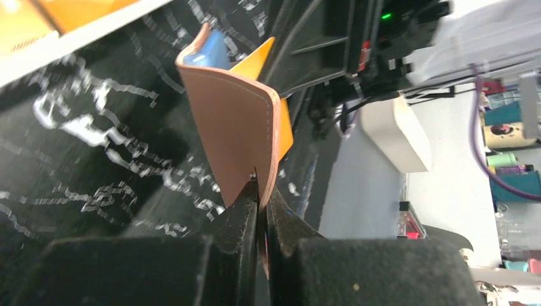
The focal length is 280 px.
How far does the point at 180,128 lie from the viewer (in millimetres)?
268

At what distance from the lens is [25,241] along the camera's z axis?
170mm

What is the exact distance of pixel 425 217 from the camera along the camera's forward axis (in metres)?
2.201

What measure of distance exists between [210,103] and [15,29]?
0.441ft

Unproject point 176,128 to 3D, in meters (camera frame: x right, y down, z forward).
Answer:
(-0.085, -0.026, 0.264)

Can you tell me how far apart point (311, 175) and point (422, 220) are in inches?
85.64

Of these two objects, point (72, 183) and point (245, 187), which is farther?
point (72, 183)

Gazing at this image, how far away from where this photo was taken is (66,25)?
0.180 metres

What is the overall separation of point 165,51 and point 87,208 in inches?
6.26

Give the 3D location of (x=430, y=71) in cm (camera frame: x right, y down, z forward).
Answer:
(23.8, -12.2, 39.4)

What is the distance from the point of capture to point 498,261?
1.832 meters

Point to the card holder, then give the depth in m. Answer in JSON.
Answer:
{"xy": [236, 127], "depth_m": 0.126}

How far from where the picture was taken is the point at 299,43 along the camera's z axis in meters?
0.171

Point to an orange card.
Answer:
(284, 131)

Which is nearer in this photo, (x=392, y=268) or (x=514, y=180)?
(x=392, y=268)

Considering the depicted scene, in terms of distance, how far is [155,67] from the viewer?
0.255 metres

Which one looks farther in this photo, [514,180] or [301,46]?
[514,180]

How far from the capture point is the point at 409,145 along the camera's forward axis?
0.657 metres

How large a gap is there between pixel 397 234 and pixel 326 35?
0.707 meters
